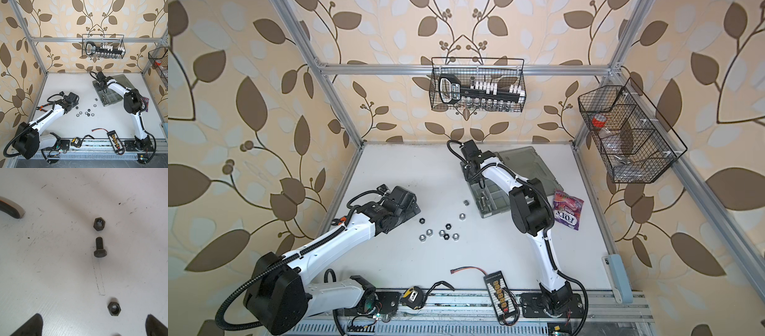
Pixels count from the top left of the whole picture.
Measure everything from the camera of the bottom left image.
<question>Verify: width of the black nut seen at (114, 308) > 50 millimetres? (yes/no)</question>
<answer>No</answer>
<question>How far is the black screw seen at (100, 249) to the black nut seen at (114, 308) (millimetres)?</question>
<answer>107 millimetres</answer>
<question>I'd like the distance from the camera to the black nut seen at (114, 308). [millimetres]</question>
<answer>197 millimetres</answer>
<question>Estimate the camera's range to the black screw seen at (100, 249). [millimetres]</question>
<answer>187 millimetres</answer>
